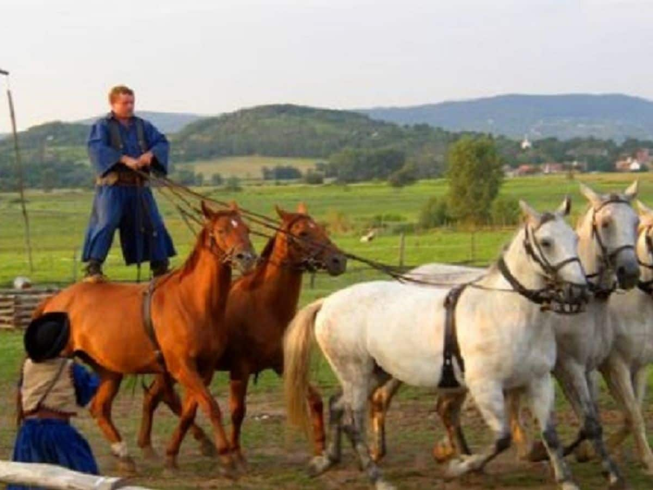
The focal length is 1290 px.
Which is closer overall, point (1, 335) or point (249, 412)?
point (249, 412)

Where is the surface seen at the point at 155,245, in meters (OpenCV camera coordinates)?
(-1.60, 0.01, 12.14)

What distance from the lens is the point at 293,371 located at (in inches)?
402

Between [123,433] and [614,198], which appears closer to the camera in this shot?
[614,198]

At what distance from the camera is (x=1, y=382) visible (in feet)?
55.5

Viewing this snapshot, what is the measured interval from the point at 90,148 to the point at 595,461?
516cm

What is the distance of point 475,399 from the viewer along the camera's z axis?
29.2 ft

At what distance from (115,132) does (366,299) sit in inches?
124

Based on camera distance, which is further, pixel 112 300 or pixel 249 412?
pixel 249 412

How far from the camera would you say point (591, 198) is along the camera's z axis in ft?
31.6

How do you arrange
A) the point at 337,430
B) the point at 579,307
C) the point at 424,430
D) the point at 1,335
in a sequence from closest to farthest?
the point at 579,307
the point at 337,430
the point at 424,430
the point at 1,335

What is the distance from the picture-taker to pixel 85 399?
7547 mm

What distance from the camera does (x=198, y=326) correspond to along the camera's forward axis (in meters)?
10.4

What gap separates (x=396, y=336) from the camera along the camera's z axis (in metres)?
9.49

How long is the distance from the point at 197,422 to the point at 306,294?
15.1 metres

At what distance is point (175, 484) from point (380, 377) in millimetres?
1797

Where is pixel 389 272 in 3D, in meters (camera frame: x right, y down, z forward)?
(0.54, 0.24, 11.20)

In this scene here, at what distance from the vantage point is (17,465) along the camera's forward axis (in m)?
6.91

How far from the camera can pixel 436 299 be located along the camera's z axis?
30.9ft

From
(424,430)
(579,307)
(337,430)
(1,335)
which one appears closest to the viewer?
(579,307)

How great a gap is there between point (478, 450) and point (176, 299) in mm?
2962

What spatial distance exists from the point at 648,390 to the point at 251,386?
4.69 meters

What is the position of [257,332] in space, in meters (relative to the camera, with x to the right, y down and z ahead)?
(-0.58, 0.74, 10.88)
